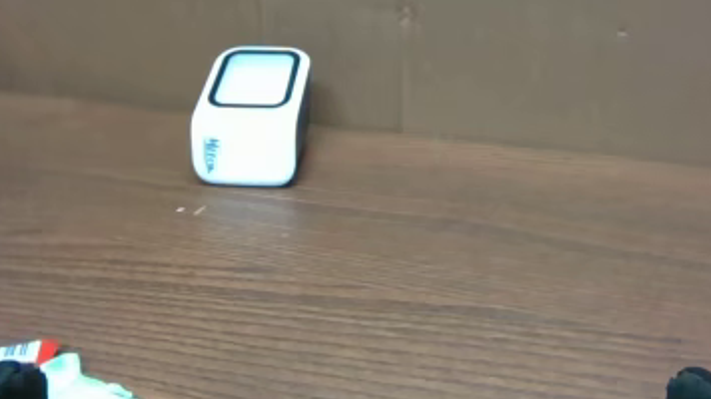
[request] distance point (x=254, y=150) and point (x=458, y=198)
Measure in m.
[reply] 0.172 metres.
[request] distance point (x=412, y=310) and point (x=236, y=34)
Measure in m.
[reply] 0.387 metres.
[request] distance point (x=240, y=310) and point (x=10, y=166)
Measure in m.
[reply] 0.326 metres.
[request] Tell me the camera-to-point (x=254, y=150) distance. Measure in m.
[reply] 0.534 metres.
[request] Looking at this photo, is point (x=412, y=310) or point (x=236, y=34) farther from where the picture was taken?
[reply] Point (x=236, y=34).
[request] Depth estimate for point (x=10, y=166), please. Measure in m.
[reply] 0.597 metres.
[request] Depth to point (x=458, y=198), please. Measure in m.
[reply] 0.532 metres.
